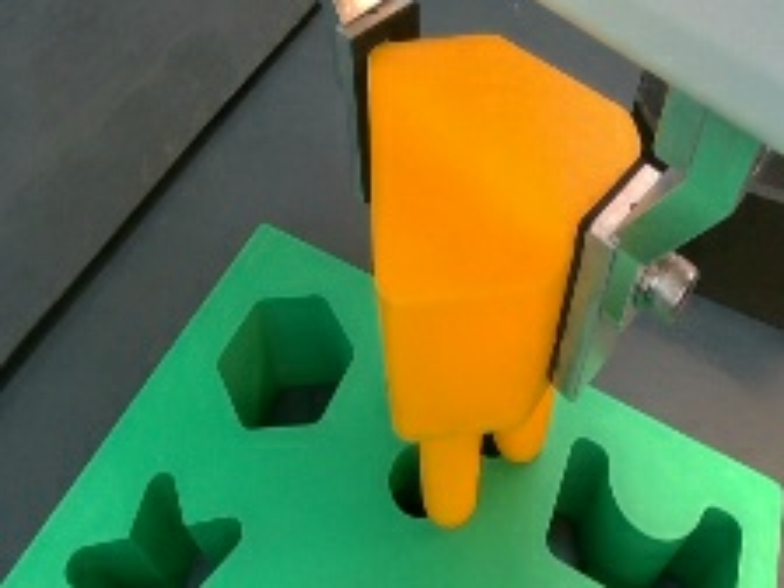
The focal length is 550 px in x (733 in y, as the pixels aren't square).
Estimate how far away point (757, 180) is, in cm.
33.5
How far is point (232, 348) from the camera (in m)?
0.225
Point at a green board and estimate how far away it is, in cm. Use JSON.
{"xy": [264, 460], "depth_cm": 19.8}
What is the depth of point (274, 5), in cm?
39.8
